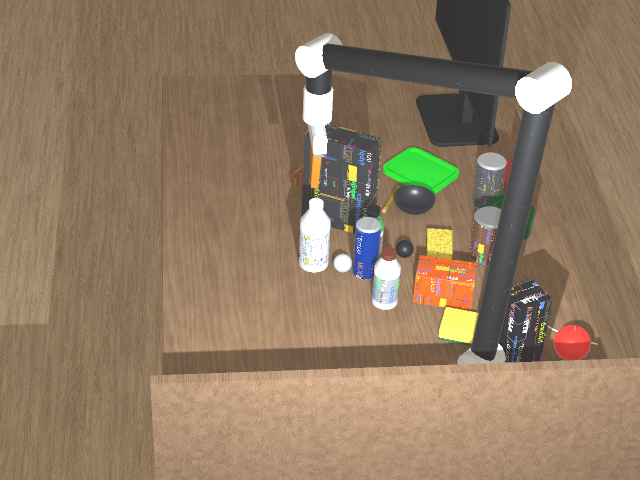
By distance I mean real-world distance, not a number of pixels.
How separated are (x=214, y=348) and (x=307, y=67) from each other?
0.604 m

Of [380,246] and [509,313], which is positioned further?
[380,246]

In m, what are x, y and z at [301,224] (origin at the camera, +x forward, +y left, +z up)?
(2.876, 0.039, 0.032)

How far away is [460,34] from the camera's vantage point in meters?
3.300

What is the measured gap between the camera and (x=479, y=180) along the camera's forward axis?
3079 millimetres

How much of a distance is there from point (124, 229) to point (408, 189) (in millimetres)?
1282

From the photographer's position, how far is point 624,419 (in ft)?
7.898

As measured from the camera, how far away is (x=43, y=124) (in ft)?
14.989

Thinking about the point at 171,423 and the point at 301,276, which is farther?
the point at 301,276

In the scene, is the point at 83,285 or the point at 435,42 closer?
the point at 83,285

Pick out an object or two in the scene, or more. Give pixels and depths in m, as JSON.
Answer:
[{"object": "bottle", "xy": [386, 280], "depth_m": 2.798}, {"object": "sponge", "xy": [439, 243], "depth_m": 2.980}]

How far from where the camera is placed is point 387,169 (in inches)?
126.68

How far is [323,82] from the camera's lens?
253.4 centimetres

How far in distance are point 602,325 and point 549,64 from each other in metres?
1.827

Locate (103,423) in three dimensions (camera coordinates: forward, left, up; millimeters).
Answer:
(3521, 552, -468)

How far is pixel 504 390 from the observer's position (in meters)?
2.335

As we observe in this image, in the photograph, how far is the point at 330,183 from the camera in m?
2.984

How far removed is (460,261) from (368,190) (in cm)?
25.8
